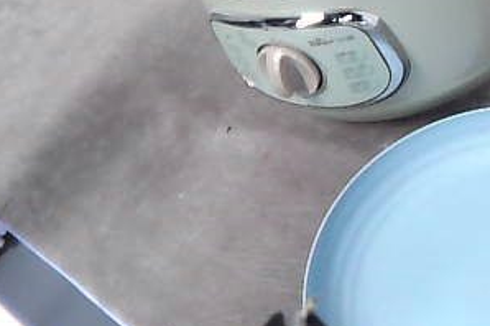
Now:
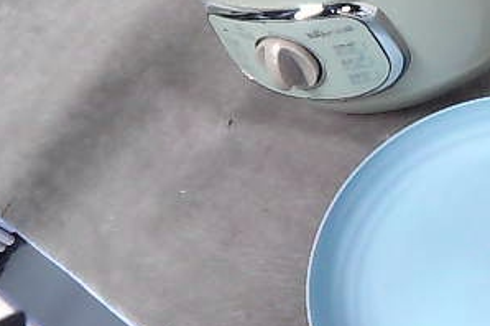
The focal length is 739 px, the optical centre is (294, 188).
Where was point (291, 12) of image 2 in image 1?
[293, 20]
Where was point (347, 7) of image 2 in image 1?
[349, 16]
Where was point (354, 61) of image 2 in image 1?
[354, 70]
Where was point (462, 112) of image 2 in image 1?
[461, 123]
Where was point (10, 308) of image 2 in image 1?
[3, 309]
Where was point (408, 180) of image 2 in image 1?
[405, 189]
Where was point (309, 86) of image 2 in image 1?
[310, 93]
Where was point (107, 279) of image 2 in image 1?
[103, 282]
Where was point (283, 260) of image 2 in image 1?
[280, 267]
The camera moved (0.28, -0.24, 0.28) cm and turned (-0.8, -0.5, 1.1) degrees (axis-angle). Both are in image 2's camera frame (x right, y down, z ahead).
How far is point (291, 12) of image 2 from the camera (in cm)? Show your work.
Same point in image 1: (293, 20)
Lens distortion: small
Without the rotation = (293, 20) rotated by (0.8, 0.5, -1.1) degrees = (296, 9)
Disparity in x = 296 - 291 = 5 px, too small to triangulate
Estimated depth ≈ 38.7 cm
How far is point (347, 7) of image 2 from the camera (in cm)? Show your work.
Same point in image 1: (349, 16)
Lens distortion: small
Without the rotation = (349, 16) rotated by (0.8, 0.5, -1.1) degrees = (352, 4)
Disparity in x = 352 - 347 = 5 px, too small to triangulate
Estimated depth ≈ 37.6 cm
